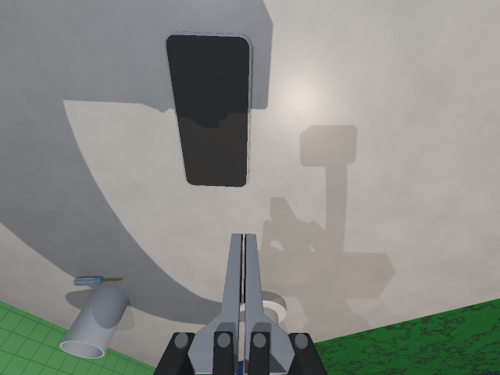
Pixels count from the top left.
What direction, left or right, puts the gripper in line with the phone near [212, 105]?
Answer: Left
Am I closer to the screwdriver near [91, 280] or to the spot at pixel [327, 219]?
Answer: The spot at pixel [327, 219]
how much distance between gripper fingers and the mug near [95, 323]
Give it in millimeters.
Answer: 385 millimeters
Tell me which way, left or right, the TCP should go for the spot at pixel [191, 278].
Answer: Left
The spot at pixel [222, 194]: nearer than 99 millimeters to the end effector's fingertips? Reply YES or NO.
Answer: NO
